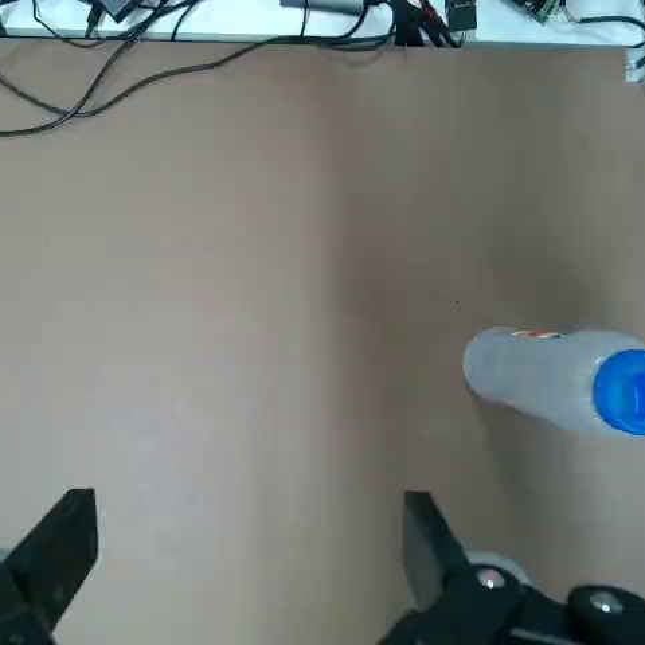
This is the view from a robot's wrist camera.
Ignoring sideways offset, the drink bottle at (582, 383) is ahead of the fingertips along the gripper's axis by 25.6 centimeters.
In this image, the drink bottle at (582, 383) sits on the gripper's right.
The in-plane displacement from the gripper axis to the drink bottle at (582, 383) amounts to 24.3 centimeters right and 2.4 centimeters down.
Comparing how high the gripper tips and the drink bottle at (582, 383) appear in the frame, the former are lower.
